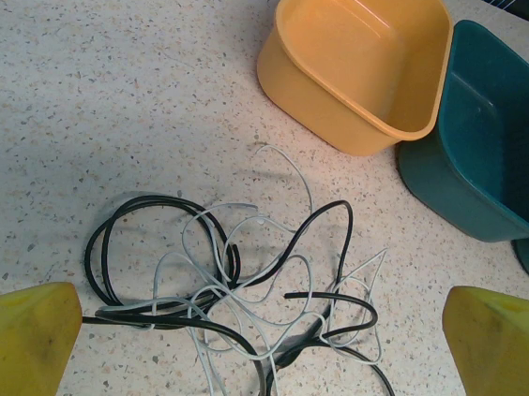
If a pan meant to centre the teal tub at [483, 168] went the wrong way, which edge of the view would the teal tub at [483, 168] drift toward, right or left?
right

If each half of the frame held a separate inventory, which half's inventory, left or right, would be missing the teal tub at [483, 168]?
left

